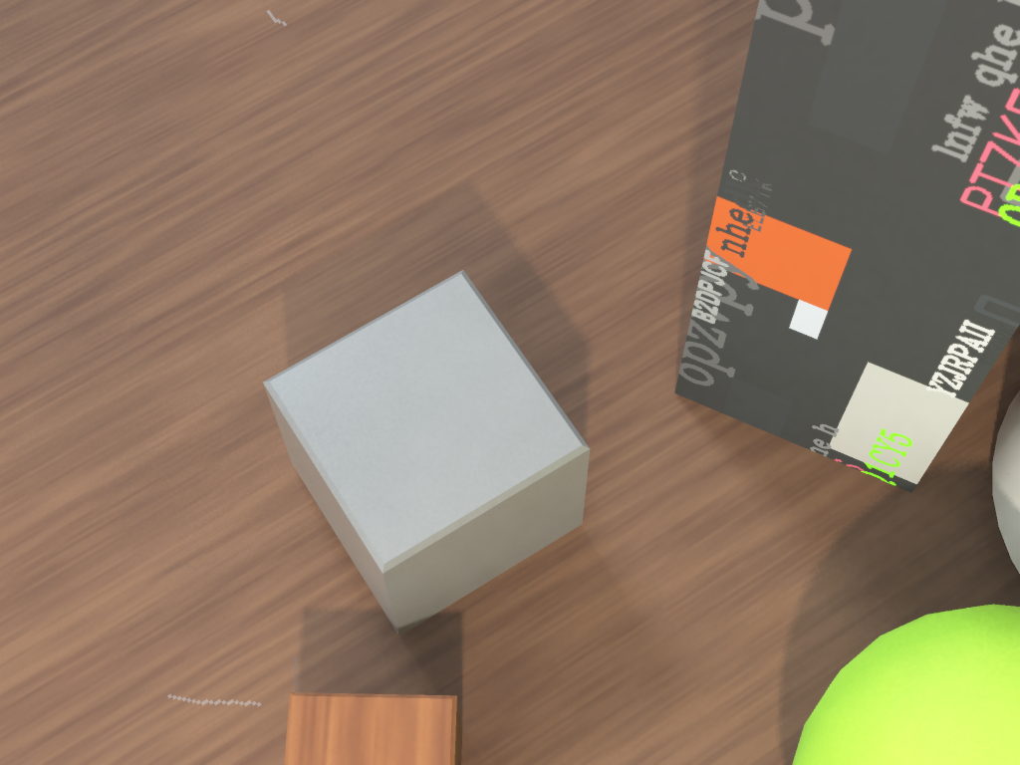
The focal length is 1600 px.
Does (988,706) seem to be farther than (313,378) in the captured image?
No

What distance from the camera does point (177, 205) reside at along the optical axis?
38.6cm

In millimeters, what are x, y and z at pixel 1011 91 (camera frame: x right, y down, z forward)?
(71, -41, 227)

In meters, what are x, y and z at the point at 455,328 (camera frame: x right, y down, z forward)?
(-0.011, -0.011, 0.320)

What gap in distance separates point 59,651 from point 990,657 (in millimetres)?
191

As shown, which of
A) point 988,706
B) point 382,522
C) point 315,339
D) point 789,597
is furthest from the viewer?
point 315,339

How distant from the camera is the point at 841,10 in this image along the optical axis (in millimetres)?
228

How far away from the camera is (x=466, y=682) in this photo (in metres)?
0.338

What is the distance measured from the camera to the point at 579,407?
1.194ft

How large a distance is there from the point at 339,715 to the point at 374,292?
11.1 centimetres

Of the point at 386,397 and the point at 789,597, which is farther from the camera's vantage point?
the point at 789,597

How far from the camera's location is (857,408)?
13.04 inches

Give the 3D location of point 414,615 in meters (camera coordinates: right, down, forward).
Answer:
(-0.020, 0.049, 0.335)

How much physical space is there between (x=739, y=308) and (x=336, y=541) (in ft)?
0.338

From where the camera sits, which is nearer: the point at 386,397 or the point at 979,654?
the point at 979,654

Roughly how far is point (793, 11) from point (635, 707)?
160 mm

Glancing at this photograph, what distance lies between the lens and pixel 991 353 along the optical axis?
0.950 ft

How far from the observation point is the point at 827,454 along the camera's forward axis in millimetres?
357

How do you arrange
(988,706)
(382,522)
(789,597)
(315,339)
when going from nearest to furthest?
1. (988,706)
2. (382,522)
3. (789,597)
4. (315,339)

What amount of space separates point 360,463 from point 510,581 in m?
0.056

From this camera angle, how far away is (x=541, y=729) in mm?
334

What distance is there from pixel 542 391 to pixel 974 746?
0.342 ft

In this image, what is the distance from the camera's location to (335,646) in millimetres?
342
